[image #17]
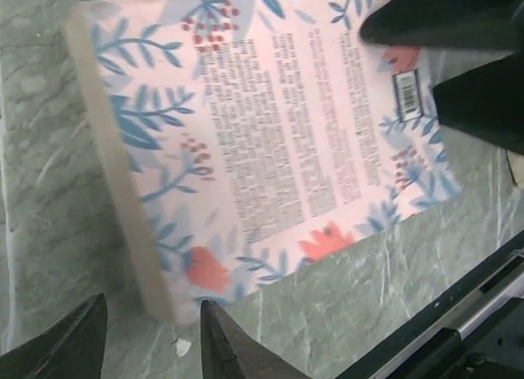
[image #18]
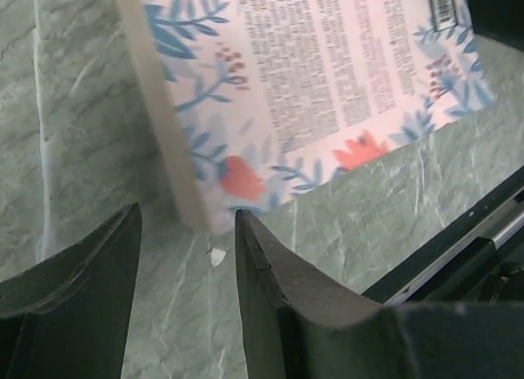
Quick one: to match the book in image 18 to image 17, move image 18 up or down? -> down
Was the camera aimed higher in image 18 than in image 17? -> no
